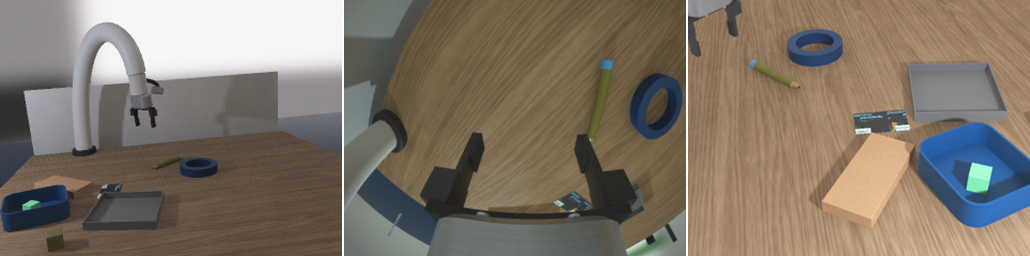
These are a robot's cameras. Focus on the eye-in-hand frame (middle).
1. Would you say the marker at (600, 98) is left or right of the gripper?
Right.
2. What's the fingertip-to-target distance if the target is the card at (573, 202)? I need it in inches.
About 11.2in.
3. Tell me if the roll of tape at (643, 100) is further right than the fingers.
Yes.
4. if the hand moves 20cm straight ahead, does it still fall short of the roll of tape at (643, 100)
No.
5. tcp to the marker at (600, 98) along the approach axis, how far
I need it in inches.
About 3.9in.
